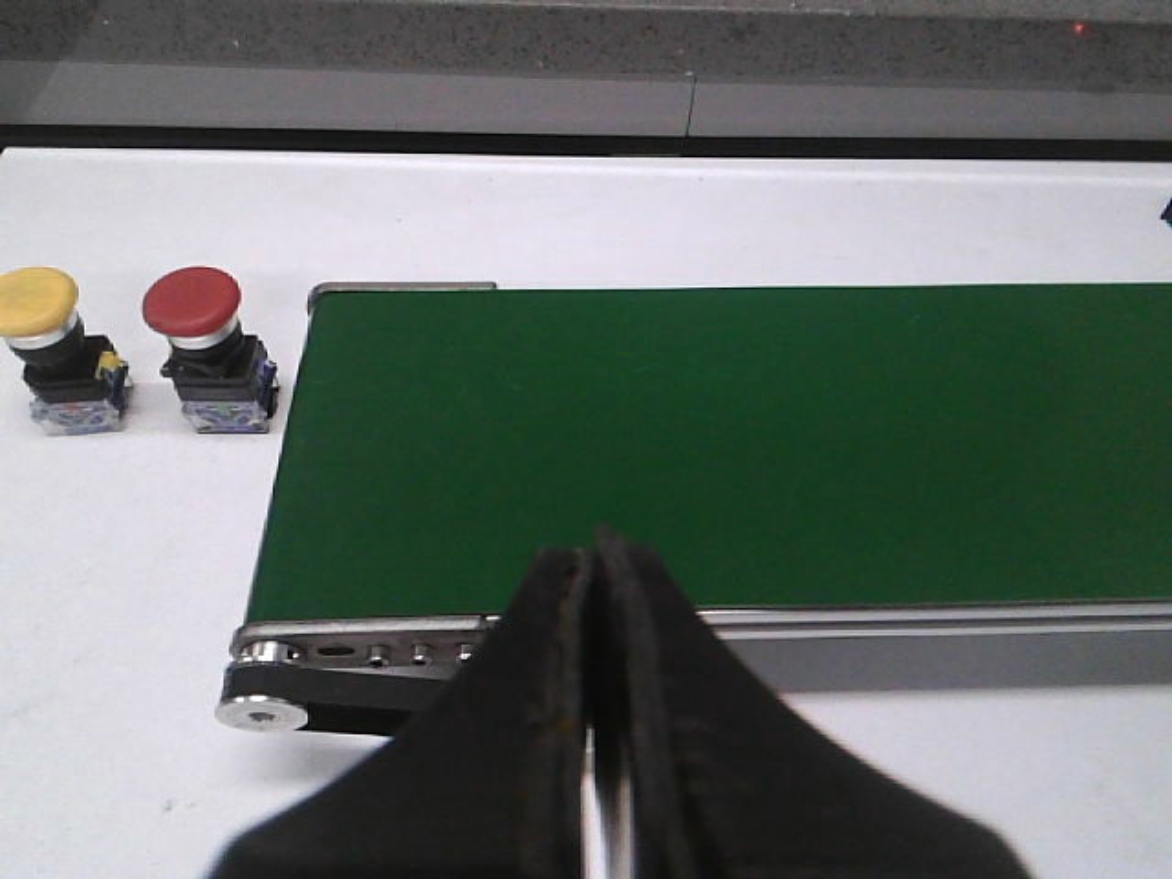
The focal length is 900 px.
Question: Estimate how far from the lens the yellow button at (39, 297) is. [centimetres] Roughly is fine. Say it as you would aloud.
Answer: Thirty-seven centimetres

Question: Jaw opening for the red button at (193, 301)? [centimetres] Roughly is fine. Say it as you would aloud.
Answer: Four centimetres

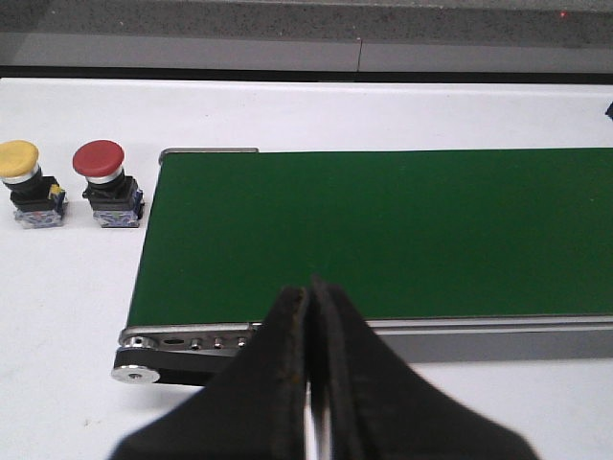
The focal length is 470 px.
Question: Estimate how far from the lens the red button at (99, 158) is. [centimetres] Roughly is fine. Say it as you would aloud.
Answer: Thirty-seven centimetres

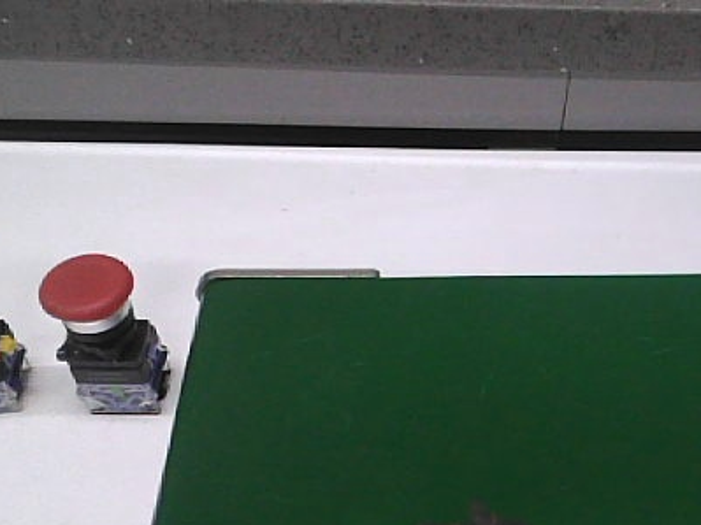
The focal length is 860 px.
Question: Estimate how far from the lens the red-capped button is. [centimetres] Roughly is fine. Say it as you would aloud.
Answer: Thirty-seven centimetres

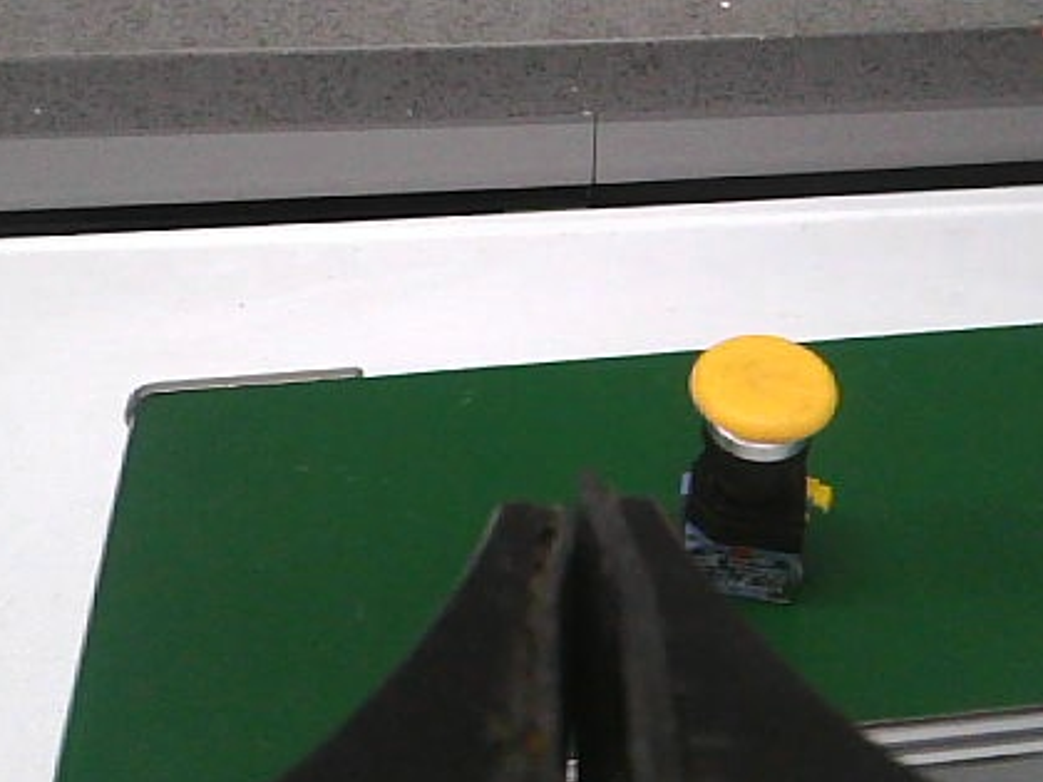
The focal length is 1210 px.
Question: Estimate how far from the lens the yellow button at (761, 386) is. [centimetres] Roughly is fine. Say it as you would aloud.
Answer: Thirty-one centimetres

